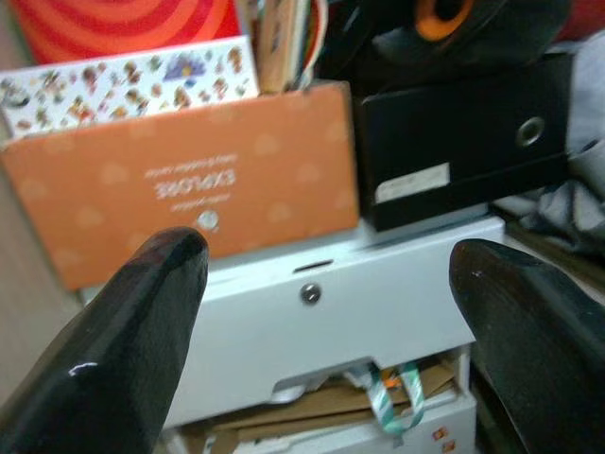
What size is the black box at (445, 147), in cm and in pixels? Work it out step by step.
Actual size ~ 20.0 cm
Edge pixels: (358, 167), (566, 120)
Apparent size = sqrt((566 - 358)**2 + (167 - 120)**2) = 213 px
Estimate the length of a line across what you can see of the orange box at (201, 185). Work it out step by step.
Actual size ~ 28.0 cm
Edge pixels: (30, 217), (352, 157)
Apparent size = sqrt((352 - 30)**2 + (217 - 157)**2) = 328 px
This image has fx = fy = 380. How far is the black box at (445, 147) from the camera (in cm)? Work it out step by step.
Distance from the camera = focal length * actual size / apparent size = 380 * 20.0 / 213 = 35.7 cm
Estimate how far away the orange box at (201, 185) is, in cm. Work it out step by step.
Distance from the camera = focal length * actual size / apparent size = 380 * 28.0 / 328 = 32.4 cm
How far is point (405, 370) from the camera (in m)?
0.492
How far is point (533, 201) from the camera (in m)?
0.407
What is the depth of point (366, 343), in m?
0.419
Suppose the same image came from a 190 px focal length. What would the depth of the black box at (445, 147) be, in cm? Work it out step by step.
Distance from the camera = focal length * actual size / apparent size = 190 * 20.0 / 213 = 17.8 cm
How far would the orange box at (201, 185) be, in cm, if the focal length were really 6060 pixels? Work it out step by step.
Distance from the camera = focal length * actual size / apparent size = 6060 * 28.0 / 328 = 517.3 cm
